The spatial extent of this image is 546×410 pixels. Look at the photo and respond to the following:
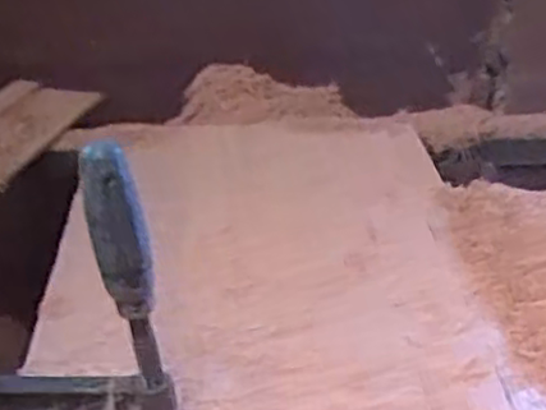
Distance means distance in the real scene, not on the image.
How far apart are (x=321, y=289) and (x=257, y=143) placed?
0.36 m

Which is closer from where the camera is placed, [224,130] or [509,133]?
[224,130]

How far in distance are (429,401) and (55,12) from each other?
117.9 centimetres

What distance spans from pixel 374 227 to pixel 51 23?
0.96m

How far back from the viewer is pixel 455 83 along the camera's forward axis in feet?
5.19

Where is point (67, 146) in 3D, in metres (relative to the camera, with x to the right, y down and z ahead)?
(-0.305, -0.088, 1.318)

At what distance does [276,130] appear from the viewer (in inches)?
44.18

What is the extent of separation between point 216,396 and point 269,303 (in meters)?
0.13

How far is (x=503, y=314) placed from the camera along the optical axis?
725 millimetres

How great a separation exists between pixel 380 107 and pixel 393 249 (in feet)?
2.69

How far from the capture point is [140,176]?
3.290 feet

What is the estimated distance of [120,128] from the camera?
1122mm

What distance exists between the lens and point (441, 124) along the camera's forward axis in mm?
1270

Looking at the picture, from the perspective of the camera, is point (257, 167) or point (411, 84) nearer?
point (257, 167)

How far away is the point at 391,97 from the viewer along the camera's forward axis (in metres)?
1.58

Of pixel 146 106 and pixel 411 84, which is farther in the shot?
pixel 146 106

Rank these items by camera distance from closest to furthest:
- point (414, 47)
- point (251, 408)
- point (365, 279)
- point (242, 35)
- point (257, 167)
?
1. point (251, 408)
2. point (365, 279)
3. point (257, 167)
4. point (414, 47)
5. point (242, 35)

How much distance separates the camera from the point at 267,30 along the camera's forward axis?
5.364 feet

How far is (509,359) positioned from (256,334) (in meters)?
0.21

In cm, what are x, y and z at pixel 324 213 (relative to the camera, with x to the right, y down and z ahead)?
(5.4, 0.9, 90.3)

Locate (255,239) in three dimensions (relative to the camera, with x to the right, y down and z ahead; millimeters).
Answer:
(-17, 34, 855)

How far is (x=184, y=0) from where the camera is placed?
5.007ft

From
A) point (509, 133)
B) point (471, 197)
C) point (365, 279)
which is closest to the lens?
point (365, 279)
